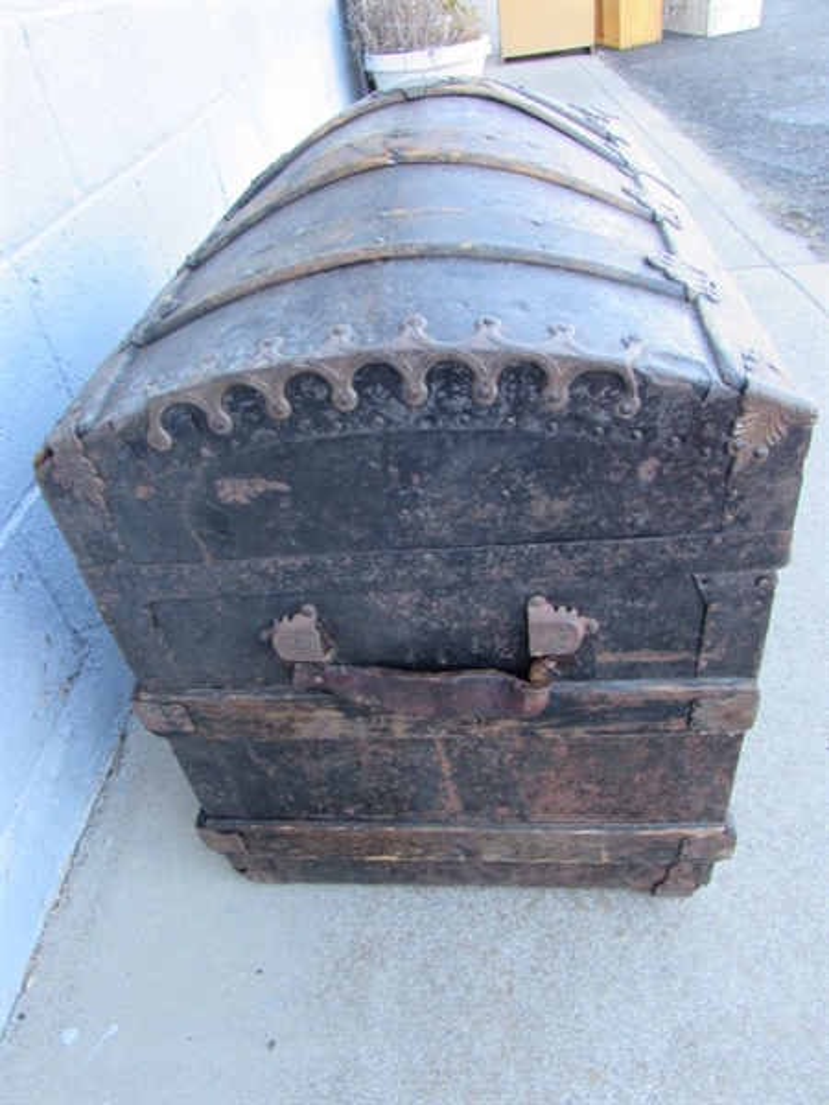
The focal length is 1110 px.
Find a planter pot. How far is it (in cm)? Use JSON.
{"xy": [428, 63], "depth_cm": 307.0}
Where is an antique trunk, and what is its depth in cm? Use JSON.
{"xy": [446, 507], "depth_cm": 79.9}
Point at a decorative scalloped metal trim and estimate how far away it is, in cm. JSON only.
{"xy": [409, 371], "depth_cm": 73.5}
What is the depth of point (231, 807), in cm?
102.9
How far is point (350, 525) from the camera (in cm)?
81.4
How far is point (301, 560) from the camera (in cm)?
83.8
